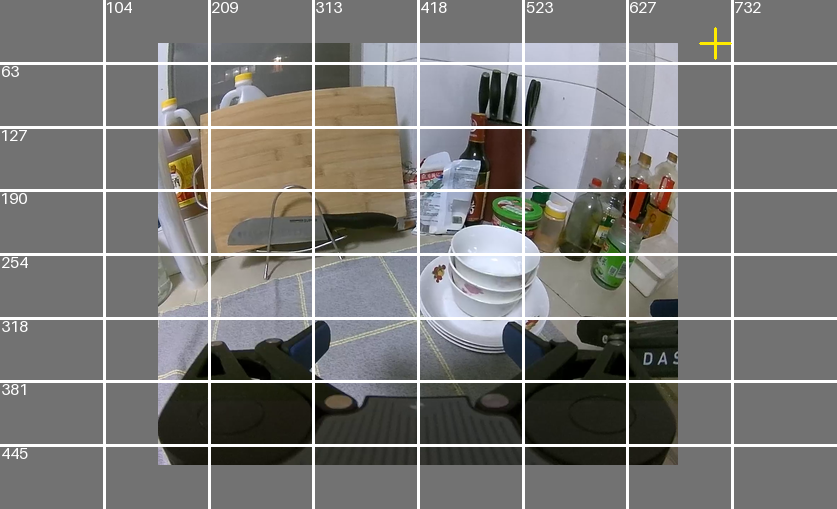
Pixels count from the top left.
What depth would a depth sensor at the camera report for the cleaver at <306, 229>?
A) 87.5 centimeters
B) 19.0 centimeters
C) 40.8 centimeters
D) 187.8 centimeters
C
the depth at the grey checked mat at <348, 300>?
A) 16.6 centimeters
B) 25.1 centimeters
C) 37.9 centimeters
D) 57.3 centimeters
C
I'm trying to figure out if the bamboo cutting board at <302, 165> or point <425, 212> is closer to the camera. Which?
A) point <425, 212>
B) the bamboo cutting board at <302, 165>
B
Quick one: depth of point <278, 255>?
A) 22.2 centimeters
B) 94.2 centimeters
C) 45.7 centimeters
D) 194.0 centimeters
C
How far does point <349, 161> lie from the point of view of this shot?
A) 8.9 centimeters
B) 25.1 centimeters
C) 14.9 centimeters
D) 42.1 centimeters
D
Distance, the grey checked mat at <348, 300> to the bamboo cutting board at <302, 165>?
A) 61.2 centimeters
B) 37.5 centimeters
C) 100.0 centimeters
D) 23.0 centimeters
D
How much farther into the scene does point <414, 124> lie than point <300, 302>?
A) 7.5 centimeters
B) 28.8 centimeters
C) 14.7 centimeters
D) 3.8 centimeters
C
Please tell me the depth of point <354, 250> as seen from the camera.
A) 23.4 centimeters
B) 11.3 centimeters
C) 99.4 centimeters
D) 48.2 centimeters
D
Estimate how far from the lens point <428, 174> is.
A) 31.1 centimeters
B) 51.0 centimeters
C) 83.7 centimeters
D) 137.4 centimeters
B
